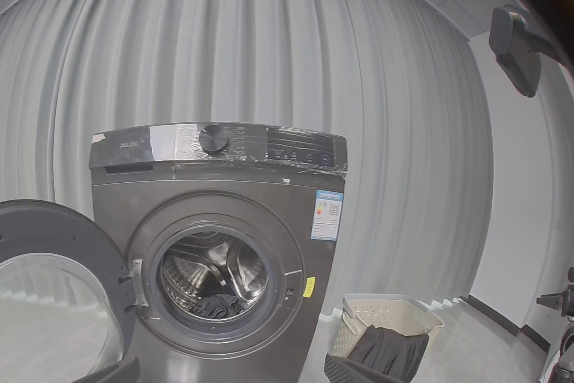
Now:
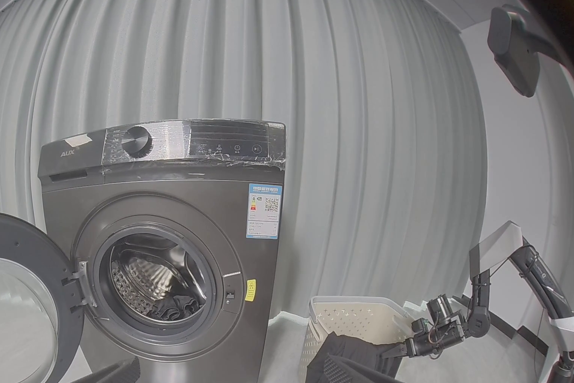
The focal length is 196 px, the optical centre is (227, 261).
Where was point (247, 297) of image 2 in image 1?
[305, 294]
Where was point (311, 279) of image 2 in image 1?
[334, 279]
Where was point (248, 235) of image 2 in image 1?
[313, 236]
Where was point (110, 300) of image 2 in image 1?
[160, 299]
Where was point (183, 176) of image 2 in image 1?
[257, 178]
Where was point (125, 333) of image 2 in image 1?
[177, 332]
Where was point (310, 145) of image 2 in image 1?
hidden
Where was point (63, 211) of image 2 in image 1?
[118, 205]
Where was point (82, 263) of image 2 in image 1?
[137, 261]
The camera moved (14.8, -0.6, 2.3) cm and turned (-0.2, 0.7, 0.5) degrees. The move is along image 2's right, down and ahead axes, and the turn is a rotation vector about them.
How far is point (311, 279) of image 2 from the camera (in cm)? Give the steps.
Match in image 1: (334, 279)
Lens distortion: too large to triangulate
Depth by eye ≈ 106.7 cm
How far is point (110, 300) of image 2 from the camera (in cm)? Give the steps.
Match in image 1: (160, 299)
Lens distortion: too large to triangulate
Depth by eye ≈ 50.1 cm
